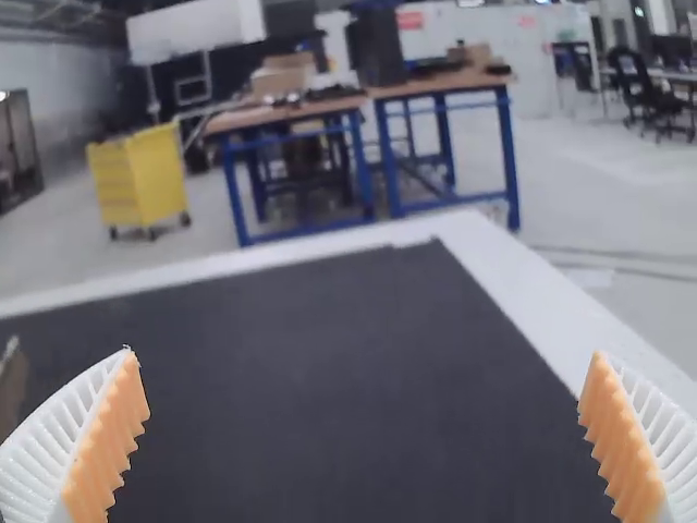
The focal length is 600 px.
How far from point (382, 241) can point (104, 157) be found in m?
4.16

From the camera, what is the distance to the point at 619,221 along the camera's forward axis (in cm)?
356.5

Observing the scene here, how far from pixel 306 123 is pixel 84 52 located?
5247 mm

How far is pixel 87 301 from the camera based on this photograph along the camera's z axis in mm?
1014

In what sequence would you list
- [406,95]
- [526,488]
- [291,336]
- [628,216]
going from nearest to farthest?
[526,488], [291,336], [406,95], [628,216]

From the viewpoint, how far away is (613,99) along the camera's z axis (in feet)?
22.88

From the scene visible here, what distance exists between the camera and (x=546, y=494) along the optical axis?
39.6cm

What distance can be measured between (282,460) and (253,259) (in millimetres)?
632

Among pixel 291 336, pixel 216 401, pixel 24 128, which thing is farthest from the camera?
pixel 24 128

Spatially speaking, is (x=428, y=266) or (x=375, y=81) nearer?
(x=428, y=266)

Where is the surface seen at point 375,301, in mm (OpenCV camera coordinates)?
(25, 36, 807)

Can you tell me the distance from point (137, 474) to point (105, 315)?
1.637 ft

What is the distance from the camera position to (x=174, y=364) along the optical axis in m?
0.71

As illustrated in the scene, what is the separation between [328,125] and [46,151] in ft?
16.75

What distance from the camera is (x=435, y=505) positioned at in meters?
0.41

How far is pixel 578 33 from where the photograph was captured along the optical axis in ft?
21.81

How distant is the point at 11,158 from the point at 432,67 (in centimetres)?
558.4

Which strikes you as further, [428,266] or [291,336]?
[428,266]

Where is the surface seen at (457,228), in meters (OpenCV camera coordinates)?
(0.185, -0.085, 1.090)

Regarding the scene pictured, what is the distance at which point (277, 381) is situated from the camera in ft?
2.08

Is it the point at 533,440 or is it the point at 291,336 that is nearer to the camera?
the point at 533,440

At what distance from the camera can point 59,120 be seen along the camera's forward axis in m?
6.80

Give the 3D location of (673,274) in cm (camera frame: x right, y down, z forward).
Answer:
(162.7, -0.3, 268.6)
